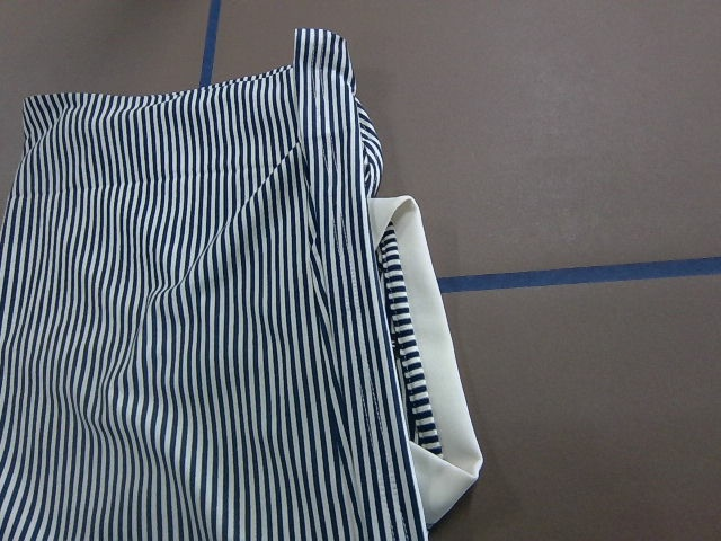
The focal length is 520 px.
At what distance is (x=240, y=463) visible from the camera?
11.92 inches

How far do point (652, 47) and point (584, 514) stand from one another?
11.88 inches

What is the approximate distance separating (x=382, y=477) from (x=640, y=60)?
317mm

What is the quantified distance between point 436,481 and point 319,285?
0.434 feet

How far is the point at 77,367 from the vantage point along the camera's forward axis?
0.341 m

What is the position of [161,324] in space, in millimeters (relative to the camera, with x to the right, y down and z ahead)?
(-130, 36, 338)

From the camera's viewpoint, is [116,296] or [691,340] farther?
[116,296]

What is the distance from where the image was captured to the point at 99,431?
325 millimetres

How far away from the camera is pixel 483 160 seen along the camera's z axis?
0.348m

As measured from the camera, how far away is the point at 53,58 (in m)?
0.473

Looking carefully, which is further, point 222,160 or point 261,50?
point 261,50

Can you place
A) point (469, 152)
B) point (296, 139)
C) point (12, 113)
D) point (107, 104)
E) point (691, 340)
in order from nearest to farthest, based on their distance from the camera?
point (691, 340) < point (469, 152) < point (296, 139) < point (107, 104) < point (12, 113)

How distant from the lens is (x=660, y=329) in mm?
287

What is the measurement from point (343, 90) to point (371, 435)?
9.15 inches

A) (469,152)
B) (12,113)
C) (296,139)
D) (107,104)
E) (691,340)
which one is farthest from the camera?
(12,113)

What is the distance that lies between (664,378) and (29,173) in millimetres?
469

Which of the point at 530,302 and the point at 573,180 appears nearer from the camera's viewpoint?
the point at 530,302

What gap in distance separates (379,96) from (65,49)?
1.002 feet

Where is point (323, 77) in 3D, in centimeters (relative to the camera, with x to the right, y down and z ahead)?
(-2.7, -13.6, 37.1)

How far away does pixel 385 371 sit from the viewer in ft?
0.950

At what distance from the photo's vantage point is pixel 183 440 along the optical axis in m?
0.311

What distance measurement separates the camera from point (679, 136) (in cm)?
32.6

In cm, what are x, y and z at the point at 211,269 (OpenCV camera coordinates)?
(-9.9, 0.1, 34.4)
